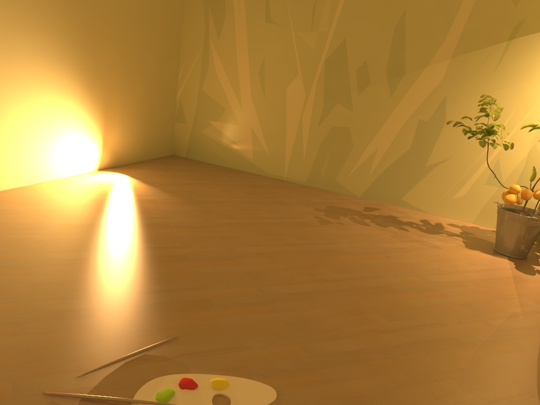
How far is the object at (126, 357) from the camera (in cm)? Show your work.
Endpoints: (78, 377), (176, 336)
Real size ≈ 29.9 cm
Apparent size = sqrt((176 - 78)^2 + (377 - 336)^2) = 106 px
Focal length ≈ 470 px
Depth = focal length * real size / apparent size = 470 * 29.9 / 106 = 132.6 cm
